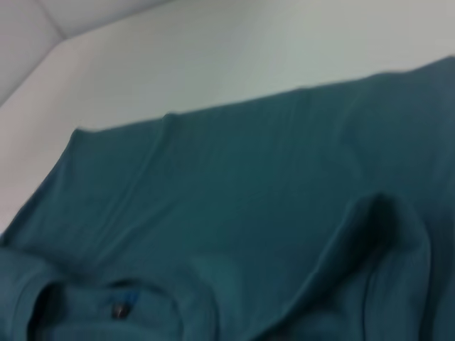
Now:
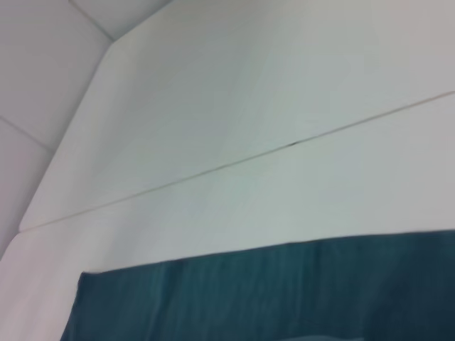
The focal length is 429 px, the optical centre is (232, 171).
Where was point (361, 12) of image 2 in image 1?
[347, 57]
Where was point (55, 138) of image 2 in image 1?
out of view
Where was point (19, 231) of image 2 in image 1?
out of view
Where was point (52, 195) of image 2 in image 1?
out of view
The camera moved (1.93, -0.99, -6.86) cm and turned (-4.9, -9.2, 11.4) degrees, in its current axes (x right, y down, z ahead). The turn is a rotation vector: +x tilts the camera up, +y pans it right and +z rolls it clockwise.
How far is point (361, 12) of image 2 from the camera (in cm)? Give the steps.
In image 1: (347, 57)
Lens distortion: small
Without the rotation = (347, 57) rotated by (4.9, 9.2, -11.4) degrees = (398, -20)
Parallax in x = 398 - 361 = 37 px
Pixels from centre = 398 - 232 = 166 px
Depth = (focal length · move right - pixels from centre · move ahead) / parallax = (429 · 1.93 - 166 · (-6.86)) / 37 = (827.97 - (-1138.76)) / 37 = 1966.73 / 37 = 53.2 cm
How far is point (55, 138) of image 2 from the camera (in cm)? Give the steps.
In image 1: out of view, so can't triangulate
Estimated depth ≈ 108.4 cm
